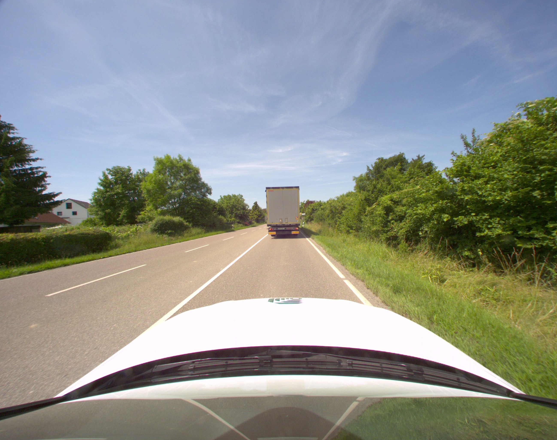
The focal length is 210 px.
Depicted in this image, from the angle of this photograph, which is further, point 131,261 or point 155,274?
point 131,261

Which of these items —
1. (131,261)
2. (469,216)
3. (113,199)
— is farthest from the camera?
(113,199)

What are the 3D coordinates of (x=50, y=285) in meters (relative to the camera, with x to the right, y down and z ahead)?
(-5.95, 1.68, 5.56)

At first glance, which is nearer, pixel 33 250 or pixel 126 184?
pixel 33 250

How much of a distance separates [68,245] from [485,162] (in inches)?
767

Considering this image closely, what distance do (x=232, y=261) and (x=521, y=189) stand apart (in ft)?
26.3

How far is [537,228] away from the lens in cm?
463

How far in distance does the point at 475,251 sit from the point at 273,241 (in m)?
10.3

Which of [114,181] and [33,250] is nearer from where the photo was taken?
[33,250]

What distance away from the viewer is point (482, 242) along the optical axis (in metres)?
6.58

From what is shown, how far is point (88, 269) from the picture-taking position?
7.39m

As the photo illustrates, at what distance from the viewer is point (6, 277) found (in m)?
6.95

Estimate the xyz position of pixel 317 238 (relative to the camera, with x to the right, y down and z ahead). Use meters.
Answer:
(2.43, 1.19, 13.16)

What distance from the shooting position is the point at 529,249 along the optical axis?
528 cm

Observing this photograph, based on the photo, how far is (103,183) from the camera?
4453cm

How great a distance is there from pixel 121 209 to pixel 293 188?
45155 millimetres

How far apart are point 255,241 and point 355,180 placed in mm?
33876

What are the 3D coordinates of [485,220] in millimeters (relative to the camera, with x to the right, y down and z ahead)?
(5546, -3, 5507)

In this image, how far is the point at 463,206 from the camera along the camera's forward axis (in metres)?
6.58

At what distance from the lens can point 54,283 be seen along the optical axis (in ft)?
18.7

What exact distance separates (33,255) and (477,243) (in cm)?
1850

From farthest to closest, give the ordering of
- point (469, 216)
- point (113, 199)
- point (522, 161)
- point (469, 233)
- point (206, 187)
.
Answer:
point (113, 199) → point (206, 187) → point (469, 233) → point (469, 216) → point (522, 161)

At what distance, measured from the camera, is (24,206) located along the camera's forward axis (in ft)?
80.8
